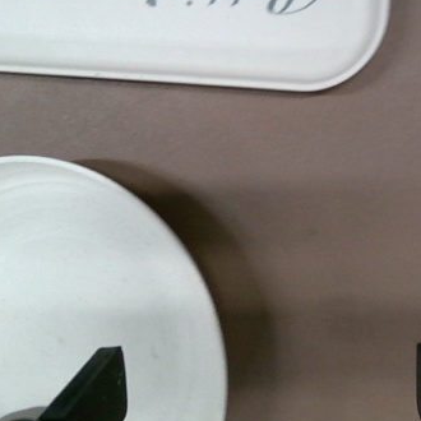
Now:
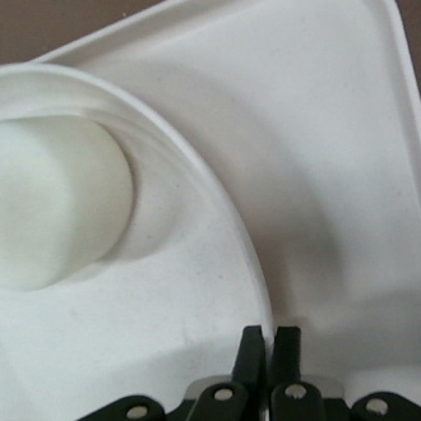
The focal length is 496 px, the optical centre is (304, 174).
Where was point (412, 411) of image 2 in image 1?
on the gripper
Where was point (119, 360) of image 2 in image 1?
out of view
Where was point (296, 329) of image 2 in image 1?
on the gripper
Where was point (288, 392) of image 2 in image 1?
on the gripper
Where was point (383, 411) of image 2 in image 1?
on the gripper
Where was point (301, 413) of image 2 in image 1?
on the gripper
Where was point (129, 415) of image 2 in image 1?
on the gripper
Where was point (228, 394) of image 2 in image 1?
on the gripper
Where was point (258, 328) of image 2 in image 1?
on the gripper
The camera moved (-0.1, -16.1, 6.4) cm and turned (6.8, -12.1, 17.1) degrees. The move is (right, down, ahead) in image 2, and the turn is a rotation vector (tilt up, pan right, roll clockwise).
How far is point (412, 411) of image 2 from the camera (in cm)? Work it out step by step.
Same point in image 1: it moves with the camera, so can't triangulate
Estimated depth ~ 10.7 cm
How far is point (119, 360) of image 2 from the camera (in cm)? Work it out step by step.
Same point in image 1: out of view, so can't triangulate
Estimated depth ~ 18.9 cm
